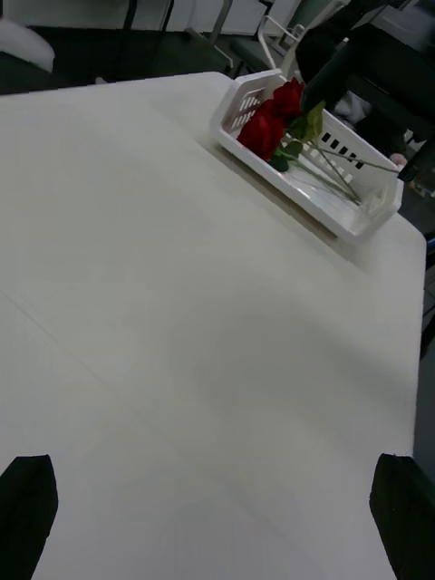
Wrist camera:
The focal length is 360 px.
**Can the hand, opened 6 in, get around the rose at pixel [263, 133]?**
Yes.

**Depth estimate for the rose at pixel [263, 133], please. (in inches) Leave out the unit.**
25.7

